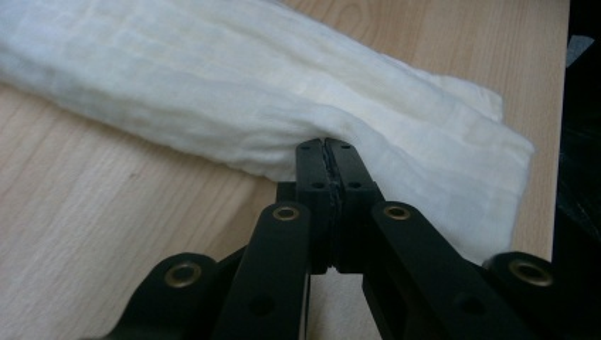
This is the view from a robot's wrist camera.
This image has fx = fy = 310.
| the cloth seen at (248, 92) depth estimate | 10 centimeters. |
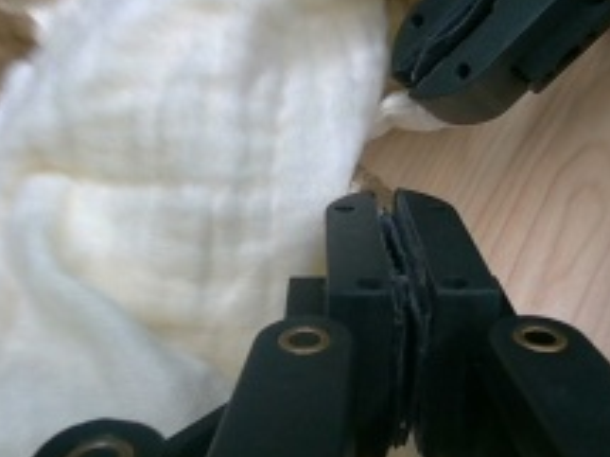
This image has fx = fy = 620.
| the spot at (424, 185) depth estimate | 15 centimeters. |
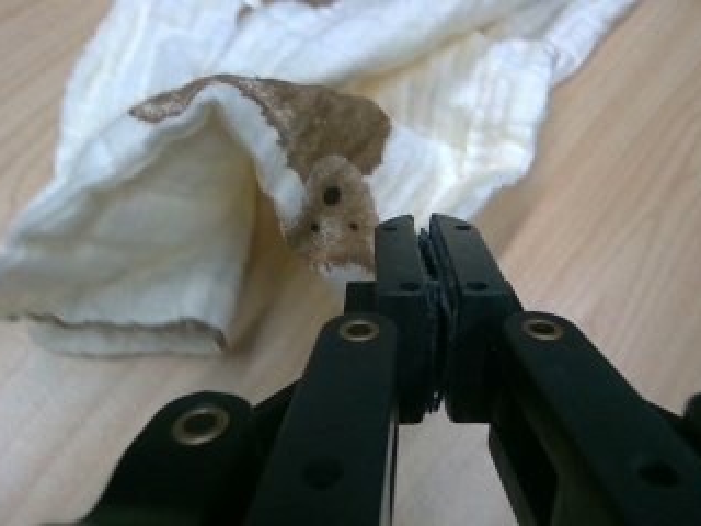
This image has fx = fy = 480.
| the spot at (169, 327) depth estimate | 13 centimeters. |
